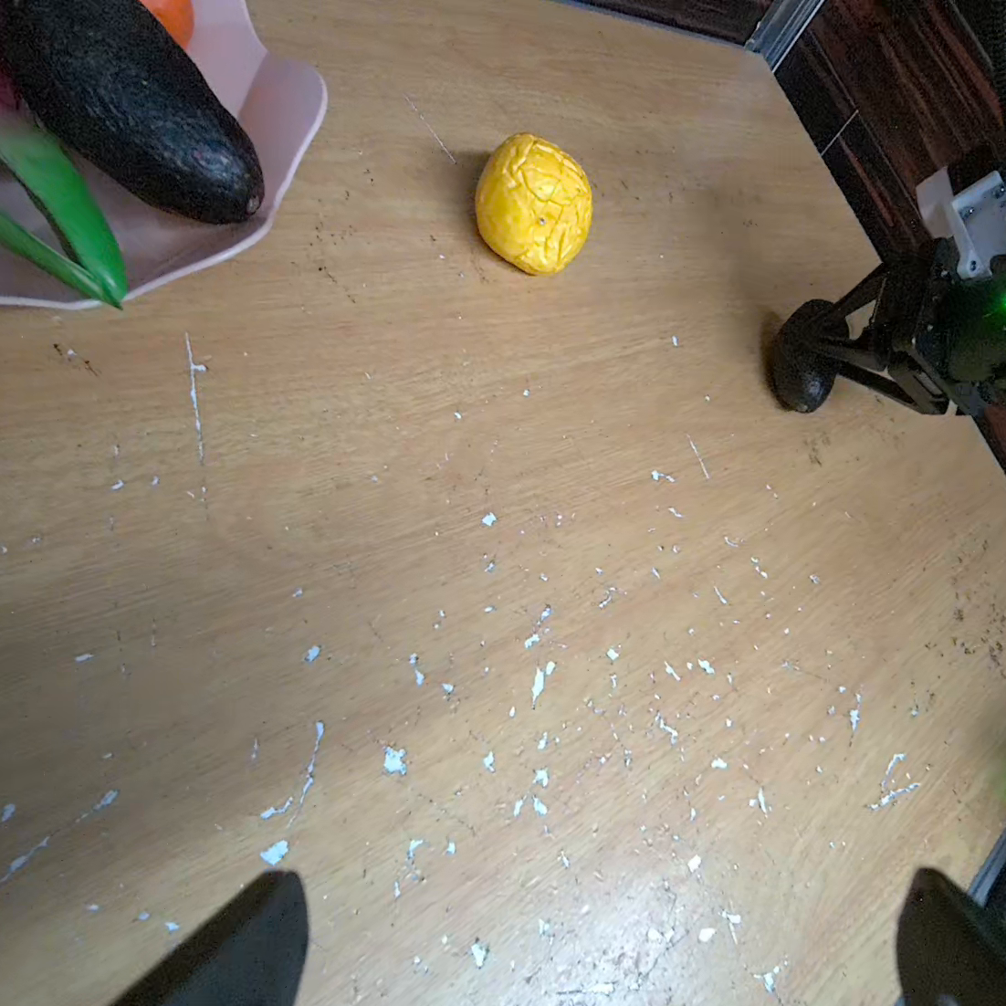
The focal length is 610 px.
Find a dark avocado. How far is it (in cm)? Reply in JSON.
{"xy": [102, 74], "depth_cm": 19.0}
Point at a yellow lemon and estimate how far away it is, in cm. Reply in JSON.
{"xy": [534, 188], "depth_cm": 33.9}
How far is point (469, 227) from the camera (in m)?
0.378
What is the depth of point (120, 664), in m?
0.218
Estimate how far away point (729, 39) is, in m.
0.684
